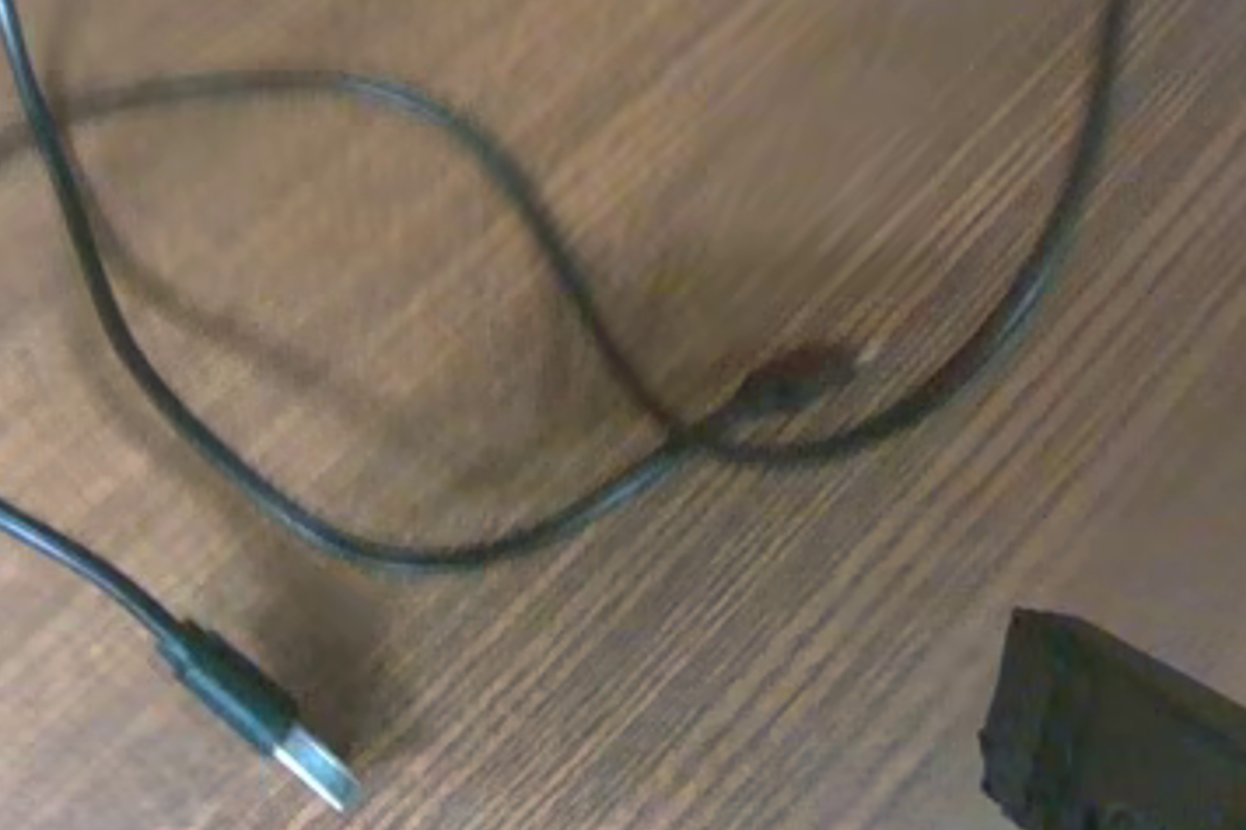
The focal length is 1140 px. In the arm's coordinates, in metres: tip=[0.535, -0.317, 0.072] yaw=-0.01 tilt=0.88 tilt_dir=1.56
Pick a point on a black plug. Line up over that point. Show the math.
Black plug: pixel (215, 670)
Spot straight below the gripper: (466, 722)
Error right in the picture ≈ -0.035 m
Error up in the picture ≈ 0.006 m
Picture right, in the arm's axes = (cos(yaw), sin(yaw)) = (cos(-0.01), sin(-0.01)) = (1.000, -0.010)
Picture up, in the arm's axes = (-sin(yaw), cos(yaw)) = (0.010, 1.000)
Move = error right * picture right + error up * picture up = -0.035 * (1.000, -0.010) + 0.006 * (0.010, 1.000) = (-0.035, 0.006) m
Goal = tip + move = (0.535, -0.317) + (-0.035, 0.006) = (0.500, -0.311) m
Distance to move = sqrt((-0.035)^2 + 0.006^2) = 0.036 m
Lined up before moving (within 0.02 m)? 0.036 >= 0.02, so no
